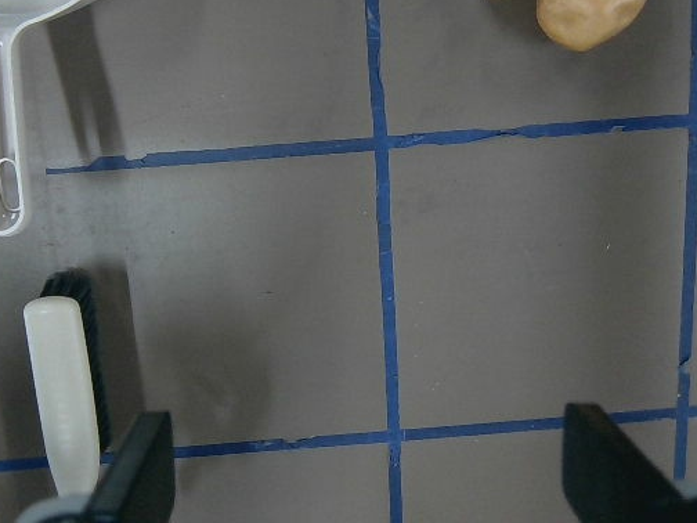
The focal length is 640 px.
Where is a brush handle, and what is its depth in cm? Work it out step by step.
Location: (53, 318)
Edge pixels: (49, 296), (80, 493)
Size in the image = √((80 − 49)² + (493 − 296)²) = 199 px
Real size ≈ 14.8 cm
Distance from the camera = focal length × real size ÷ size in the image = 640 × 14.8 ÷ 199 = 47.6 cm
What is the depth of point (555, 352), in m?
0.51
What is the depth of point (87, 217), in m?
0.49
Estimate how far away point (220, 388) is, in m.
0.51
